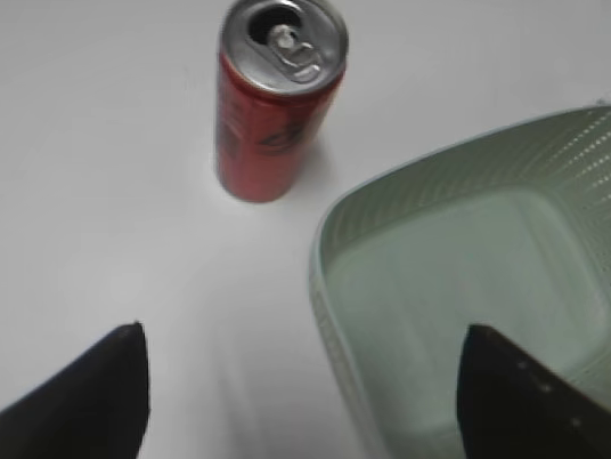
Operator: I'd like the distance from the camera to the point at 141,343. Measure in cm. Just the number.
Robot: 11.4
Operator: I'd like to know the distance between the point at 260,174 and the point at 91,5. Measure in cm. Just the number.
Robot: 19.7
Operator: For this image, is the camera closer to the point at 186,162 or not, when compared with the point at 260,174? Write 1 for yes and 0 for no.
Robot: 0
